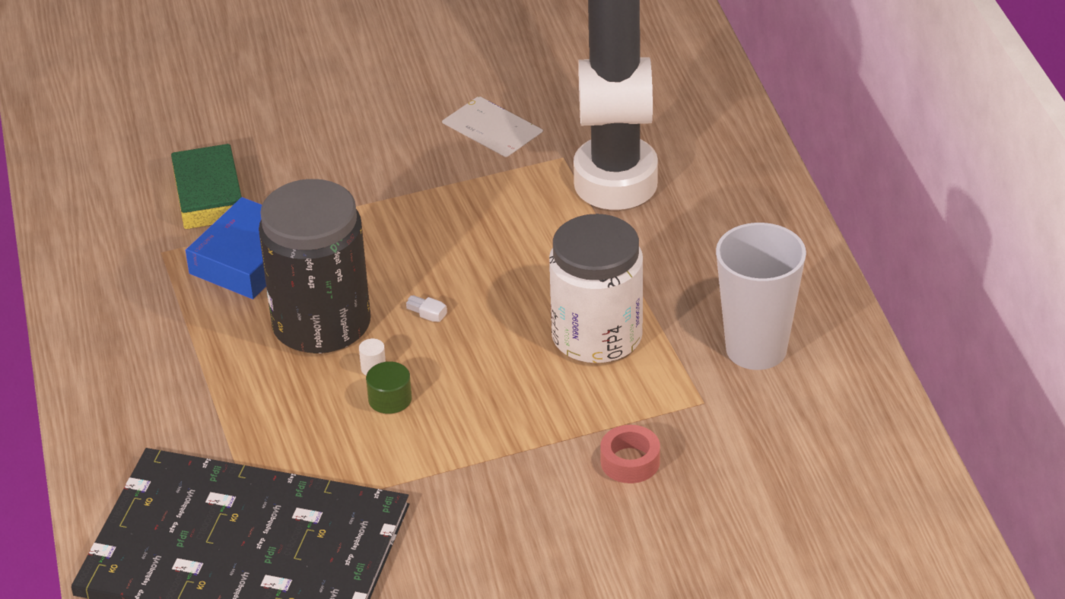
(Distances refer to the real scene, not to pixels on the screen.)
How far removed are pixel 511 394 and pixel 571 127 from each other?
373 mm

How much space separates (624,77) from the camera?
2129 millimetres

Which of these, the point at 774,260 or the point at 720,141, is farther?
the point at 720,141

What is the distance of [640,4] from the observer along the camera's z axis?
2.45 m

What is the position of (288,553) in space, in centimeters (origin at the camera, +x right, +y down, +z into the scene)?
(-19.2, 20.0, 188.5)

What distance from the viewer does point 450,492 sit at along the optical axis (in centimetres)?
194.5

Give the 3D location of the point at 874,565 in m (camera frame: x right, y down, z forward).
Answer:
(0.268, 0.209, 1.873)

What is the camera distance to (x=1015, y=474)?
2.24 m

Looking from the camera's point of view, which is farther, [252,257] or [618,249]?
[252,257]

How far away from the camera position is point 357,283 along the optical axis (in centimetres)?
204.0

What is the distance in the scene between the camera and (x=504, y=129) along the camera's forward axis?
90.57 inches

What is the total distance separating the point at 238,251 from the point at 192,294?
56 millimetres

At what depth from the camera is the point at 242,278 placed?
2.12 metres

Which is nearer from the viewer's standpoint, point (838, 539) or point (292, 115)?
point (838, 539)

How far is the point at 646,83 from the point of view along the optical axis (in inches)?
83.82

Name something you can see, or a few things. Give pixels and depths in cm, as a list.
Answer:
- jar [596,288]: 198.9 cm

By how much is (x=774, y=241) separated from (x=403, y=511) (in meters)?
0.39

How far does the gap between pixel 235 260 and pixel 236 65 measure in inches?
13.28
